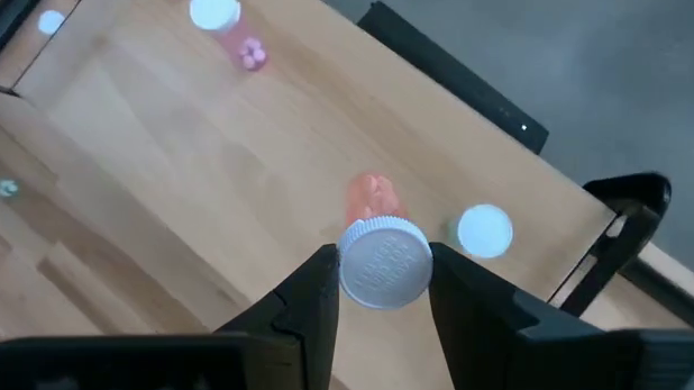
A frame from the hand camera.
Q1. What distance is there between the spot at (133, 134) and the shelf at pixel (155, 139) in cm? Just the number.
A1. 1.9

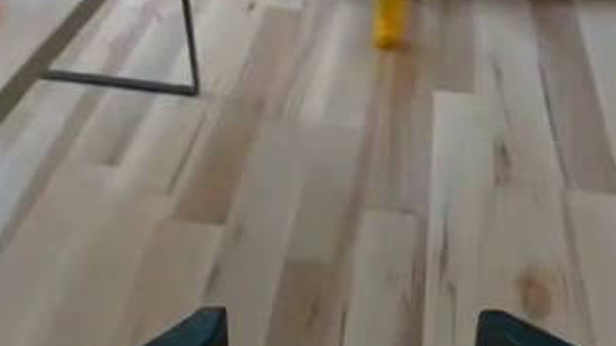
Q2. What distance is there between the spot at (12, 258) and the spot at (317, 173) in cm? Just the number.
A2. 20.8

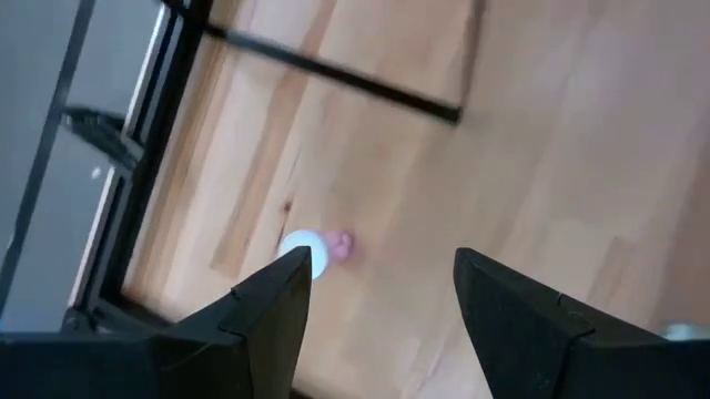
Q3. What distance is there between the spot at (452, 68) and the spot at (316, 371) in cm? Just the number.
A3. 22.1

